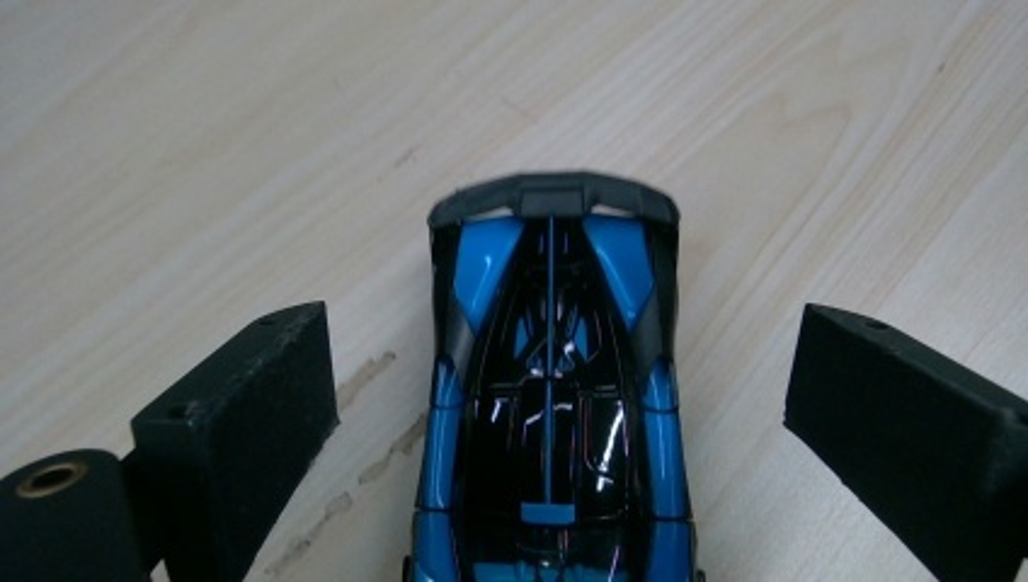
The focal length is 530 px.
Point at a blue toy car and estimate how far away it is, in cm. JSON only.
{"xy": [554, 491], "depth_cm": 10.8}
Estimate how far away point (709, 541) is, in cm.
13.5
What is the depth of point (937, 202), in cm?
16.7
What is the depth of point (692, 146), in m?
0.187
